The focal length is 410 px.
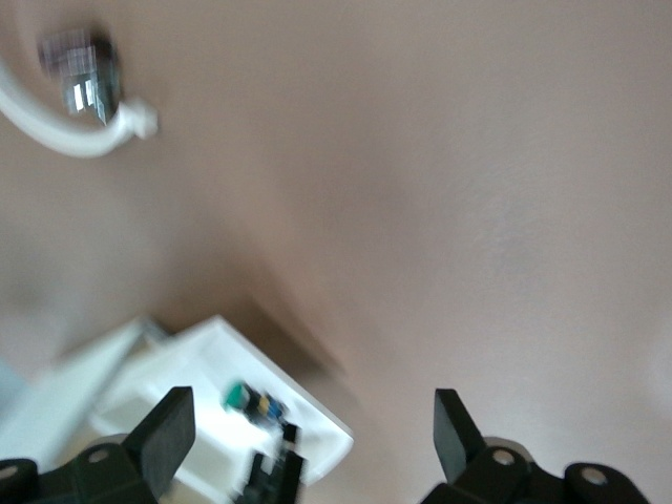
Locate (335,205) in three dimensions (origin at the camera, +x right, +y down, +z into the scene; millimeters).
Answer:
(-4, -53, 425)

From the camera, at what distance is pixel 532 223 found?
1.288 feet

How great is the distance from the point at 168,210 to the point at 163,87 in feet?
0.474

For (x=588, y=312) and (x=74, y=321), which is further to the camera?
(x=74, y=321)

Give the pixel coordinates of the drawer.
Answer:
[189,368]

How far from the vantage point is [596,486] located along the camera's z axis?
9.2 centimetres

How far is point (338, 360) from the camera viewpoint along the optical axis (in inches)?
23.11

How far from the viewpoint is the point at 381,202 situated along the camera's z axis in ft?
1.350

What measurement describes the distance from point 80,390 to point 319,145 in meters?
0.447

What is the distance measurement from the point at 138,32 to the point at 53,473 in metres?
0.367

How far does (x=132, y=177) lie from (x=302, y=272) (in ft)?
0.722

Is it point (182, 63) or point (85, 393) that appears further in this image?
point (85, 393)

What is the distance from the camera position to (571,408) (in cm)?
55.3

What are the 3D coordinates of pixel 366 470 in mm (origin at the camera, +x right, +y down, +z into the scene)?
(54, 418, 789)

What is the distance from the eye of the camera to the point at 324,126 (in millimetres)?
374

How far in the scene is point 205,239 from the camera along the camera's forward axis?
491 mm

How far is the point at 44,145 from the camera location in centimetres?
45.0

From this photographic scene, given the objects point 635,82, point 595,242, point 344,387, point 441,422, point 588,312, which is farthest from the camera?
point 344,387
